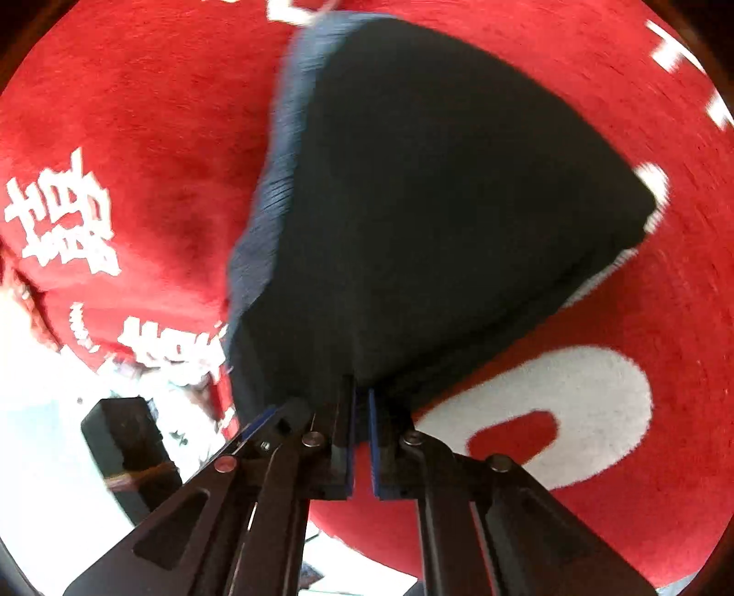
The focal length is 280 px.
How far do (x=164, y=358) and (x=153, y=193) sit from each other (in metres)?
0.571

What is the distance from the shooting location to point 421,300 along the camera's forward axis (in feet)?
0.423

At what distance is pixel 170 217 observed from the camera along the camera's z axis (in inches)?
10.89

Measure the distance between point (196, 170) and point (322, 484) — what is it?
311 millimetres

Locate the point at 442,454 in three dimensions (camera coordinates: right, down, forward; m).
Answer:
(0.022, 0.040, 0.070)

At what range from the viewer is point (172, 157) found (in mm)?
212

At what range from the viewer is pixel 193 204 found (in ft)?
0.897

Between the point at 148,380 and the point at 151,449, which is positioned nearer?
the point at 151,449

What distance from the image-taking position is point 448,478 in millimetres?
60

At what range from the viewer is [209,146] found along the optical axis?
0.219m

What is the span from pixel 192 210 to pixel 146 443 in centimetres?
26.0

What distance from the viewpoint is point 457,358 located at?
0.129 metres

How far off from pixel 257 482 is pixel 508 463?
71mm

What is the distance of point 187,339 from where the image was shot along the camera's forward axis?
61.0 cm

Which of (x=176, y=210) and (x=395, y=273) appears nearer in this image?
(x=395, y=273)

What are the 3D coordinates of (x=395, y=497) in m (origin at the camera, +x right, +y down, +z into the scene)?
(0.009, 0.049, 0.062)
